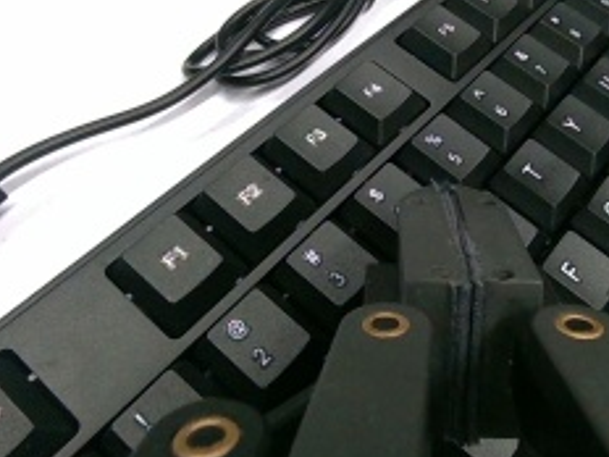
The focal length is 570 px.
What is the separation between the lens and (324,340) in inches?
4.16

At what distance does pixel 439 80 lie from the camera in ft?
0.445

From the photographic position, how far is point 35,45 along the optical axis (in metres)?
0.164

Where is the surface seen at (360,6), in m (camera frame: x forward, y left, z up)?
(0.165, -0.017, 0.066)

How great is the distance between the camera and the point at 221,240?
0.382 ft

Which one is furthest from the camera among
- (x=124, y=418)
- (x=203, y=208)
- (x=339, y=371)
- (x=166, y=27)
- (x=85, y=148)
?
(x=166, y=27)

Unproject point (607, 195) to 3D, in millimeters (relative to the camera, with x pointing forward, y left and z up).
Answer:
(117, -67, 7)

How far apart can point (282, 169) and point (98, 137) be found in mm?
53

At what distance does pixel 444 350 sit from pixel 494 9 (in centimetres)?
10.6

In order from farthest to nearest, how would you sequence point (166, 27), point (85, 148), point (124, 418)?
1. point (166, 27)
2. point (85, 148)
3. point (124, 418)

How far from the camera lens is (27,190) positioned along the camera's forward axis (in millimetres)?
142

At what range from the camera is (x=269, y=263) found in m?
0.111

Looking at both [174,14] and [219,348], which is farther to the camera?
[174,14]

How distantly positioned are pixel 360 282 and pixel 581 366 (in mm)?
53

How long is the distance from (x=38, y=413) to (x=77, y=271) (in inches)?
0.98

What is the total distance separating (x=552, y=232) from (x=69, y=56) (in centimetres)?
13.3

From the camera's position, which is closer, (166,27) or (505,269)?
(505,269)

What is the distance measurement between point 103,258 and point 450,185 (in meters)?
0.066

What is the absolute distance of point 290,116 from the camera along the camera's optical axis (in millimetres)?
131

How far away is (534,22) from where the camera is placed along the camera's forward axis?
0.147 meters

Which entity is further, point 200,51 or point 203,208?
point 200,51

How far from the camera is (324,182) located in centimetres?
11.9

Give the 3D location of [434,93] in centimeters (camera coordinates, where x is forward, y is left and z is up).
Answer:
(13.4, -3.1, 3.3)
